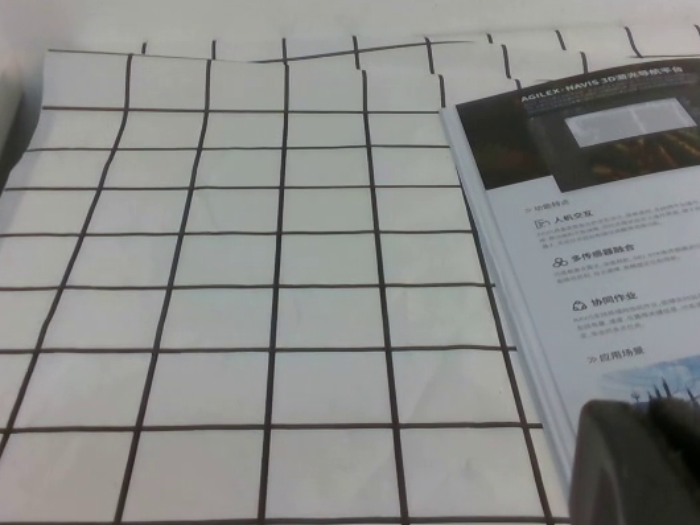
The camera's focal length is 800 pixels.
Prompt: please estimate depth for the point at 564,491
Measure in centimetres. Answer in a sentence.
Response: The camera is 29.4 centimetres from the point at 564,491.

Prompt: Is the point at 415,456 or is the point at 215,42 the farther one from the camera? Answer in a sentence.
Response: The point at 215,42 is farther.

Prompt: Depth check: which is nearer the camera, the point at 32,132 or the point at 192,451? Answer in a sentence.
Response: The point at 192,451 is in front.

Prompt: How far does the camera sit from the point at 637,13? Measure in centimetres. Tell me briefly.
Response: 59.7 centimetres or so.

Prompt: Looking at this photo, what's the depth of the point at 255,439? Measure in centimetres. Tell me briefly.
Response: Close to 31.1 centimetres.

